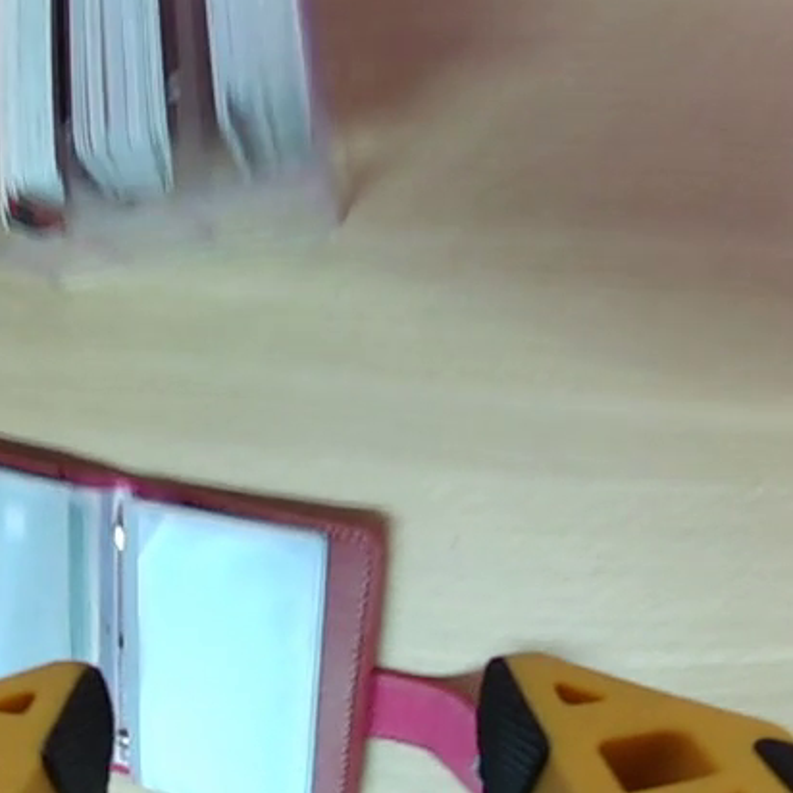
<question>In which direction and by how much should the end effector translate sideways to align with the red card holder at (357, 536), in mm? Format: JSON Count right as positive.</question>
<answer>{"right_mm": 16}</answer>
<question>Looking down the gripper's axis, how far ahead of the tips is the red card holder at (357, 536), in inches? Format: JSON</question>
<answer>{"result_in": 4}</answer>
